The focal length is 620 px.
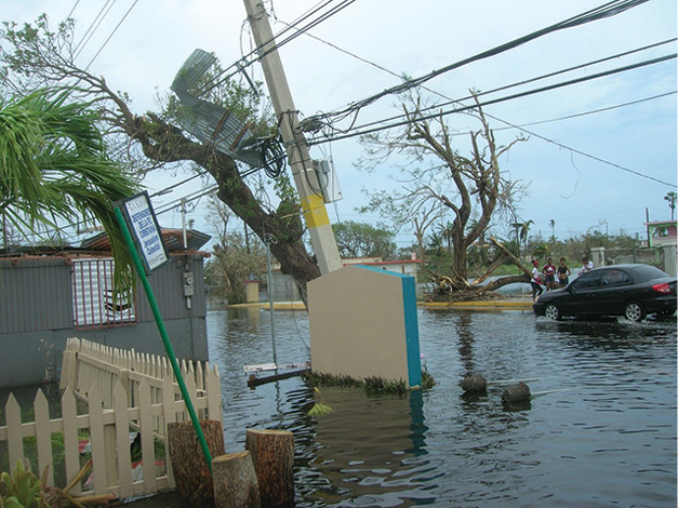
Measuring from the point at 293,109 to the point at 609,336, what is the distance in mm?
8443

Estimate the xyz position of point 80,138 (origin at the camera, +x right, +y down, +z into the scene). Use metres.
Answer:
(-2.33, -1.04, 5.59)

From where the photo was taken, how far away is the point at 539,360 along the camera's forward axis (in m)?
11.6

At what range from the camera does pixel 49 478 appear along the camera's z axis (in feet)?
16.3

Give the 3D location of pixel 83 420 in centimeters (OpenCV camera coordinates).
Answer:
(-213, 140, 519)

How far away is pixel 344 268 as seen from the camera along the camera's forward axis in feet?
35.0

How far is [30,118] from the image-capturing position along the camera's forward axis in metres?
4.68

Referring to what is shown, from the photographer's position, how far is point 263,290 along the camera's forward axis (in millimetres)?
53500

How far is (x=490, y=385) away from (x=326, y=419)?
288cm

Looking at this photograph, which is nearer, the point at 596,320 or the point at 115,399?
the point at 115,399

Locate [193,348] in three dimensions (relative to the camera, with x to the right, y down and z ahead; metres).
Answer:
(-3.39, 2.20, 14.42)

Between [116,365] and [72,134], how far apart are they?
369 centimetres

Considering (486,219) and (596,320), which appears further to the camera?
(486,219)

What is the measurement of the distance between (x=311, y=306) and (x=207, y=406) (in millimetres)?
5824

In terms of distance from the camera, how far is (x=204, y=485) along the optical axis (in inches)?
204

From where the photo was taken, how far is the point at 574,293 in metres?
17.1

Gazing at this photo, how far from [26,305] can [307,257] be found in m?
5.94

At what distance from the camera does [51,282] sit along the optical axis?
12742 millimetres

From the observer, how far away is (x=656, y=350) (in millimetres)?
11359

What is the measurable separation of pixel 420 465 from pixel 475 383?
325 centimetres

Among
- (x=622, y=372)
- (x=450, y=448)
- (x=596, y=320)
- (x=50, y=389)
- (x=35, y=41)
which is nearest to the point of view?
(x=450, y=448)

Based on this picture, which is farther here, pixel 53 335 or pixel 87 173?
pixel 53 335

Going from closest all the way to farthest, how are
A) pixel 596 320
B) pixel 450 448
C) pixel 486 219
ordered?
pixel 450 448
pixel 596 320
pixel 486 219
